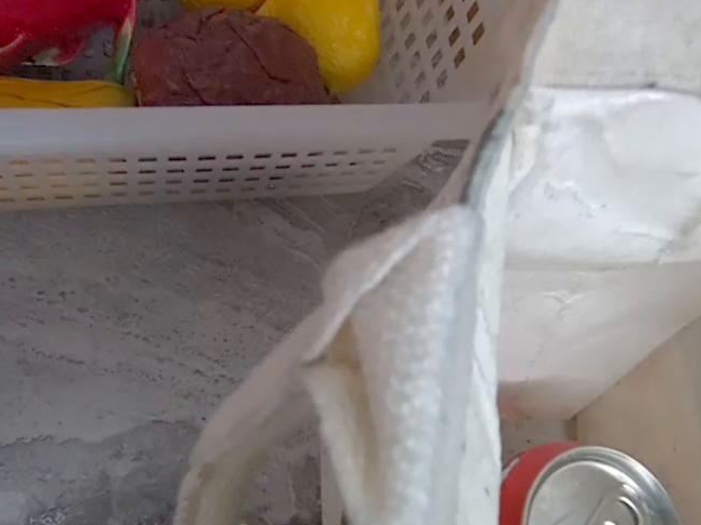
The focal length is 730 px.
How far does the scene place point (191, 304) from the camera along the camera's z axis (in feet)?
1.061

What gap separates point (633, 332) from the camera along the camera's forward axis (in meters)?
0.234

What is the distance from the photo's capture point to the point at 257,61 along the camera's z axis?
0.977 ft

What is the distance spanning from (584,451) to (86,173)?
198 mm

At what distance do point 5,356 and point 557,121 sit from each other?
24.7 cm

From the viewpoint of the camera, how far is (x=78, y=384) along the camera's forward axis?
0.299 m

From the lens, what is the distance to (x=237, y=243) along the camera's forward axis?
34.1 centimetres

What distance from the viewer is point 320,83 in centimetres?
31.6

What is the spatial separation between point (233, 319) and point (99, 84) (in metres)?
0.102

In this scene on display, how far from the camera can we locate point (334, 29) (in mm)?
333

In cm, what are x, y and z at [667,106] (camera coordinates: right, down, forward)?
(5.8, -2.6, 13.0)

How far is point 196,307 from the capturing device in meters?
0.323

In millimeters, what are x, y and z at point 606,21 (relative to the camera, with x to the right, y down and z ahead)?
(40, -34, 112)

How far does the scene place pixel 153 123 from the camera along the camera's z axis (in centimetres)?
23.5

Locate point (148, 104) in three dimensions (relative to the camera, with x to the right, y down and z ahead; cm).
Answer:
(-7.4, -5.4, 28.8)
